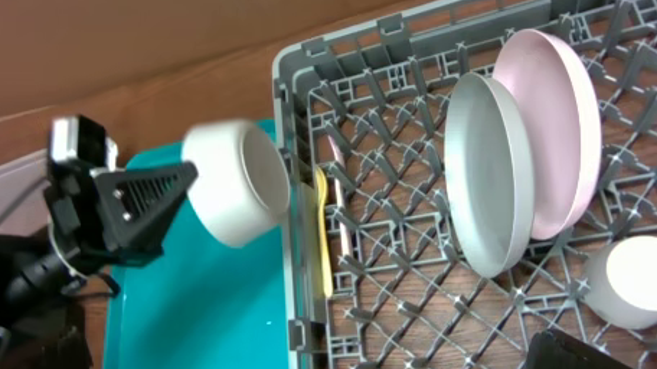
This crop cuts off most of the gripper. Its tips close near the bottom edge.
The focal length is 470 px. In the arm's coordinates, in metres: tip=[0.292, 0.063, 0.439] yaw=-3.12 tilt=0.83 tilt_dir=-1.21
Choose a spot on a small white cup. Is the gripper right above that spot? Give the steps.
Small white cup: at (638, 270)
Spot straight below the gripper: (457, 348)
Offset right in the picture ≈ 0.147 m
Offset up in the picture ≈ 0.057 m
Picture right, in the arm's axes = (cos(yaw), sin(yaw)) = (cos(-3.12), sin(-3.12)) = (-1.000, -0.022)
Picture up, in the arm's axes = (-sin(yaw), cos(yaw)) = (0.022, -1.000)
Move = offset right * picture right + offset up * picture up = 0.147 * (-1.000, -0.022) + 0.057 * (0.022, -1.000) = (-0.146, -0.060) m
Target = tip + move = (0.292, 0.063) + (-0.146, -0.060) = (0.146, 0.003) m
Distance to move = sqrt((-0.146)^2 + (-0.060)^2) = 0.158 m
Lined up (within 0.02 m)? 0.158 >= 0.02, so no
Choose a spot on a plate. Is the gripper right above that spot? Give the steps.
Plate: at (489, 152)
Spot straight below the gripper: (457, 348)
Offset right in the picture ≈ 0.052 m
Offset up in the picture ≈ 0.175 m
Picture right, in the arm's axes = (cos(yaw), sin(yaw)) = (cos(-3.12), sin(-3.12)) = (-1.000, -0.022)
Picture up, in the arm's axes = (-sin(yaw), cos(yaw)) = (0.022, -1.000)
Move = offset right * picture right + offset up * picture up = 0.052 * (-1.000, -0.022) + 0.175 * (0.022, -1.000) = (-0.048, -0.176) m
Target = tip + move = (0.292, 0.063) + (-0.048, -0.176) = (0.244, -0.113) m
Distance to move = sqrt((-0.048)^2 + (-0.176)^2) = 0.182 m
Lined up (within 0.02 m)? 0.182 >= 0.02, so no
